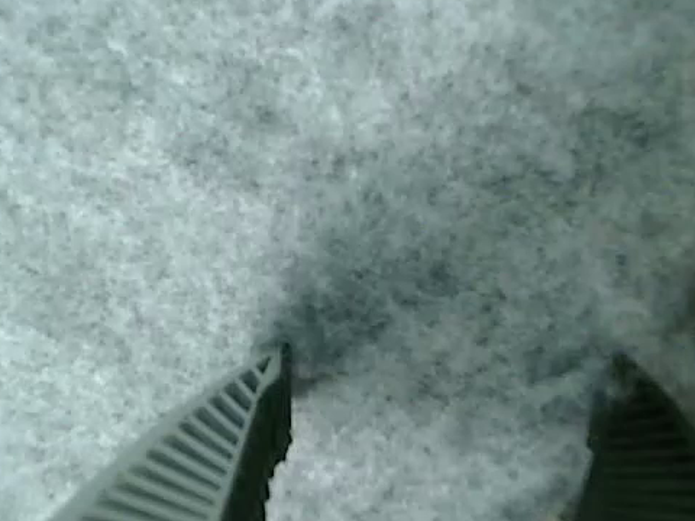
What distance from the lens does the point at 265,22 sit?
96 mm

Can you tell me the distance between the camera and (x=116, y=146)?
10.2 centimetres

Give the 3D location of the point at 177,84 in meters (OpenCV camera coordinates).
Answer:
(-0.026, -0.027, 0.099)

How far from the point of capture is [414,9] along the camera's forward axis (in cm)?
9.6

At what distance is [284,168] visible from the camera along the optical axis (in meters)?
0.104

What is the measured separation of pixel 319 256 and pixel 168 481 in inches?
1.62

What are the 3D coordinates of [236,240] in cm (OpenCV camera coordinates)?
(-1.8, -0.3, 10.8)

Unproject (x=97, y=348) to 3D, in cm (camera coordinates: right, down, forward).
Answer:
(-4.4, 1.5, 11.5)

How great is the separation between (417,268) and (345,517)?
53 mm

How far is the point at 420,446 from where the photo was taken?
123 mm

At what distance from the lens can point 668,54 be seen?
100 mm

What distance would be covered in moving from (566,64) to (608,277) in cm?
3.6

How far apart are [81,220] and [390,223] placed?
5.0cm

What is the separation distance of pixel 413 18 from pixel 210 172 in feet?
0.128

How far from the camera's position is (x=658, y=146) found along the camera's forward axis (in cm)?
10.4

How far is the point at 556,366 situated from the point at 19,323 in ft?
0.307

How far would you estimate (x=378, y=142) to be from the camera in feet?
0.338

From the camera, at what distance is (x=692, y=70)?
10.0 cm
